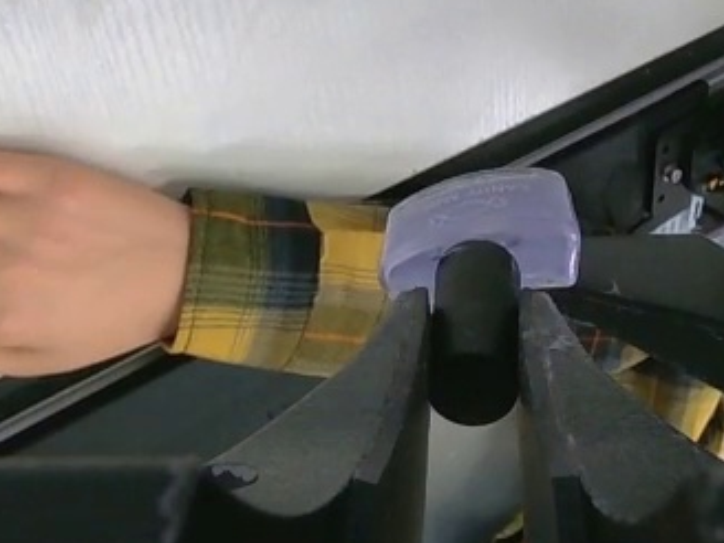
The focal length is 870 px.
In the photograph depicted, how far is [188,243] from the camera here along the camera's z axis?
13.74 inches

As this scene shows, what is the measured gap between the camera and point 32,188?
315mm

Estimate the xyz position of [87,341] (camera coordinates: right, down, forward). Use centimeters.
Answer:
(-10.2, 2.5, 34.5)

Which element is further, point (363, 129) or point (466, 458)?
point (466, 458)

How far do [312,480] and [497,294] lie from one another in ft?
0.28

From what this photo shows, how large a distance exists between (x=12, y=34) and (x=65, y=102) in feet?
0.10

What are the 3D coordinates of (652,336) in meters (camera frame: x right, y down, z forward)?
(0.062, 0.014, 0.182)

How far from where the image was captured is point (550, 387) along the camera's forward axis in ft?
0.31

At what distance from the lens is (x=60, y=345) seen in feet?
1.12

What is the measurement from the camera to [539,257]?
172 millimetres

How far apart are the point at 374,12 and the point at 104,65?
118 mm

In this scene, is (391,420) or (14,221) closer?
(391,420)

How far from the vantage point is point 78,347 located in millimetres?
347

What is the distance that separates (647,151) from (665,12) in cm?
9.4

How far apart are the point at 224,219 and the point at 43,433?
12.8 centimetres

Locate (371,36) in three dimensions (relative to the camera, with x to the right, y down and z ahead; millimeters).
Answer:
(5, -105, 385)

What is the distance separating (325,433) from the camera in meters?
0.09

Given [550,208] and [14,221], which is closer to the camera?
[550,208]

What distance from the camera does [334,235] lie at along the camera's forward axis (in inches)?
15.03

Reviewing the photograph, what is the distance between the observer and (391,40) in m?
0.39

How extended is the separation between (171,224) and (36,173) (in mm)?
52

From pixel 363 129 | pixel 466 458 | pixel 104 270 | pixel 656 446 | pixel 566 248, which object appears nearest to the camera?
pixel 656 446

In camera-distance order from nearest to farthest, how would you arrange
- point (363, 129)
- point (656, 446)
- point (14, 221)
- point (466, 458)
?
point (656, 446) < point (14, 221) < point (363, 129) < point (466, 458)
